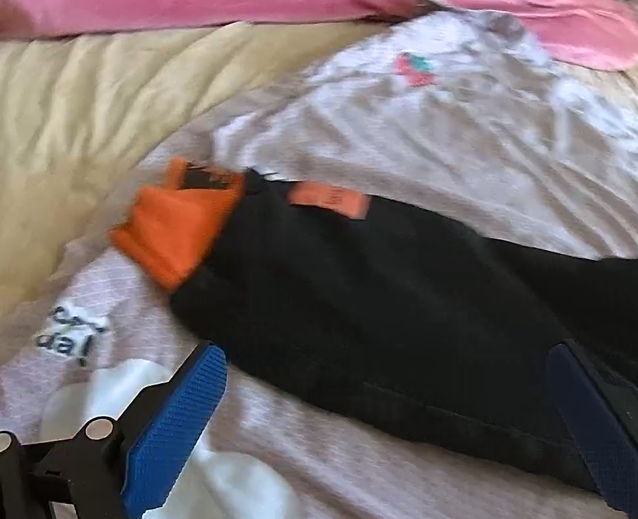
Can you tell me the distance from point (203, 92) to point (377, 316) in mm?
255

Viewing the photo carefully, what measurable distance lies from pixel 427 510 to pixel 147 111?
0.331 metres

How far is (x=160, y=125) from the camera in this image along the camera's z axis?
0.289 m

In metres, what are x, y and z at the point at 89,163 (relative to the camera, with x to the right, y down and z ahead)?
(-0.171, -0.066, 0.257)

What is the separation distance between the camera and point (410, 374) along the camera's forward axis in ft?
0.567

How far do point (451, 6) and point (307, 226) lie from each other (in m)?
0.442

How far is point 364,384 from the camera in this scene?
169 mm

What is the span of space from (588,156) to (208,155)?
33.6 centimetres

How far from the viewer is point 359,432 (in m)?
0.162

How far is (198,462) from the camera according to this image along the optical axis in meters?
0.143

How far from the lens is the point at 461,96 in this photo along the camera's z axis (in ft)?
1.220

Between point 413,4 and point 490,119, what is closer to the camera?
point 490,119

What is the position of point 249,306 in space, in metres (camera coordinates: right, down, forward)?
(-0.033, 0.022, 0.187)

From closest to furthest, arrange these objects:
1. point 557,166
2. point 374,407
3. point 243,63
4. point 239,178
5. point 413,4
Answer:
point 374,407 → point 239,178 → point 557,166 → point 243,63 → point 413,4

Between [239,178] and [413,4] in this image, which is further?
[413,4]

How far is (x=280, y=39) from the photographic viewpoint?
1.396 feet

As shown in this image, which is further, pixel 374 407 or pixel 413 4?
pixel 413 4

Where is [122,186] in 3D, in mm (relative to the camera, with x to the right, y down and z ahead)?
(-130, -45, 239)

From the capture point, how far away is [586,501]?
0.457 feet

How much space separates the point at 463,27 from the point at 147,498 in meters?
0.590

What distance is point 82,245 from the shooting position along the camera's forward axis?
20.4 cm

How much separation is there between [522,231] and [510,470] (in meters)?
0.155

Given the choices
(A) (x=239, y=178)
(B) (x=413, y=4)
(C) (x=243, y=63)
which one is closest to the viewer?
(A) (x=239, y=178)
